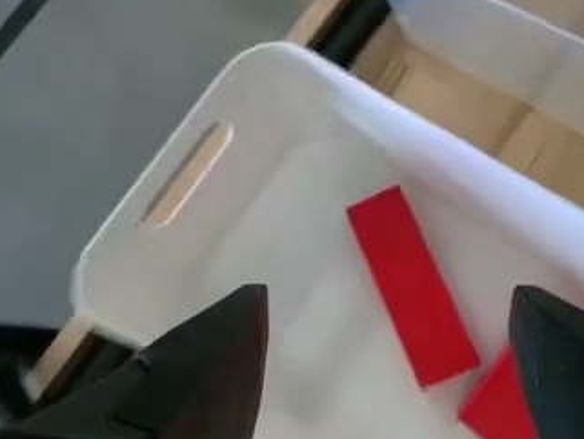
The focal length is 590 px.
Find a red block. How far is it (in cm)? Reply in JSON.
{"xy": [417, 297], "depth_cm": 26.8}
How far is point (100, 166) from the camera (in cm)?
132.1
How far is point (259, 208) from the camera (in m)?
0.31
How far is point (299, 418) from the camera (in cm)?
27.6
